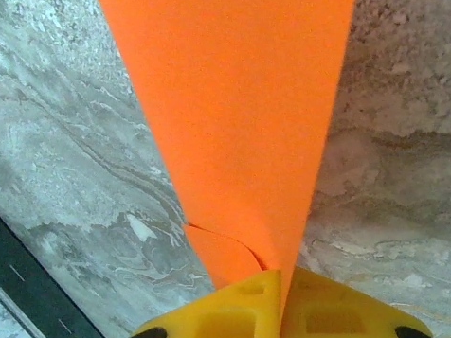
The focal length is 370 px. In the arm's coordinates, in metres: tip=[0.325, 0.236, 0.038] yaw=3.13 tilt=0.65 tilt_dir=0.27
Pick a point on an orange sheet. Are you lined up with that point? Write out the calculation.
Orange sheet: at (228, 11)
Going straight down, the gripper lands at: (324, 232)
Offset right in the image ≈ -0.023 m
Offset up in the image ≈ 0.061 m
Image right, in the arm's axes = (cos(yaw), sin(yaw)) = (cos(3.13), sin(3.13)) = (-1.000, 0.012)
Image up, in the arm's axes = (-sin(yaw), cos(yaw)) = (-0.012, -1.000)
Move = offset right × image right + offset up × image up = -0.023 × (-1.000, 0.012) + 0.061 × (-0.012, -1.000) = (0.022, -0.061) m
New position = tip + move = (0.325, 0.236) + (0.022, -0.061) = (0.347, 0.175) m
Length of the move = √(0.022² + (-0.061)²) = 0.065 m
Lined up (within 0.02 m)? 0.065 ≥ 0.02, so no
